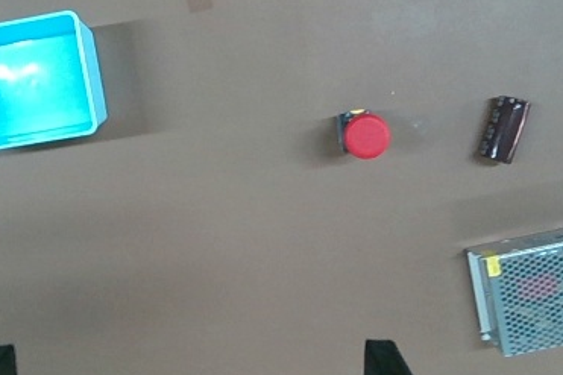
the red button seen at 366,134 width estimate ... 4.0 cm
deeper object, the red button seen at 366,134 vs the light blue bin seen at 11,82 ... the light blue bin
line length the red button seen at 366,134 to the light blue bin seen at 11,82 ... 34.6 cm
